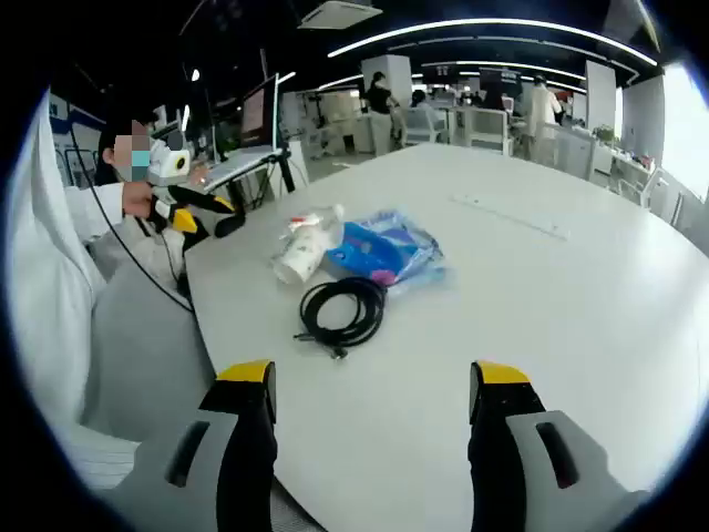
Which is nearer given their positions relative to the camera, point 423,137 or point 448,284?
point 448,284

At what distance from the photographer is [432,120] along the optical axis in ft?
8.371

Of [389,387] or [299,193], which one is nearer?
[389,387]

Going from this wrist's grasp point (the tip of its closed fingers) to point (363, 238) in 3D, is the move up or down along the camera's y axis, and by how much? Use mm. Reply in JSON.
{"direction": "up", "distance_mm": 86}

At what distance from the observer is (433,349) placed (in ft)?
0.777

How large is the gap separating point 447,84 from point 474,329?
3713mm

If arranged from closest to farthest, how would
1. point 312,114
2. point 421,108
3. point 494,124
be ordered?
point 494,124 → point 421,108 → point 312,114

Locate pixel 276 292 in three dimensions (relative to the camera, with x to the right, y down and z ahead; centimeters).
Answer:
(-14.3, 5.2, 34.5)

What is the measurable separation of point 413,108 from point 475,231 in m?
2.839

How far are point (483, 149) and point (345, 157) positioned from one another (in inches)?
105.40

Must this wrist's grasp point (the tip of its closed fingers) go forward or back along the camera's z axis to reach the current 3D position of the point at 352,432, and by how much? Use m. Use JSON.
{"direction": "forward", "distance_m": 0.046}

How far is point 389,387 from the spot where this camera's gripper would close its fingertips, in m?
0.111

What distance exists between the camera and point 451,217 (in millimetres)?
454

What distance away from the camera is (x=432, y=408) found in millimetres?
184

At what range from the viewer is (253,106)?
24.26 inches

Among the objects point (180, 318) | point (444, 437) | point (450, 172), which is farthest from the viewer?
point (450, 172)

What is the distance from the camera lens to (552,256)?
0.317 metres

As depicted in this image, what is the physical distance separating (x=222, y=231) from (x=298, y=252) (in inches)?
13.98

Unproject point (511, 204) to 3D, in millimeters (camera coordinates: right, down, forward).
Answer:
(344, -130, 476)

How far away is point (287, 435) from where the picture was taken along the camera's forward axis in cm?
17.2

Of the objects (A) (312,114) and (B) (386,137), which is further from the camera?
(A) (312,114)

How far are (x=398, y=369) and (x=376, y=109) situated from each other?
385.5 centimetres

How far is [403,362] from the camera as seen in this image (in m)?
0.230

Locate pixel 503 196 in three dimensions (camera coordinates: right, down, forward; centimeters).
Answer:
(34.5, -15.8, 51.1)

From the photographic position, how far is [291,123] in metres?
4.434

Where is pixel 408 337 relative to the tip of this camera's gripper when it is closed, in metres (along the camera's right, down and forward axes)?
(0.035, 0.035, 0.128)

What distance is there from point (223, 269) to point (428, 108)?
116.85 inches
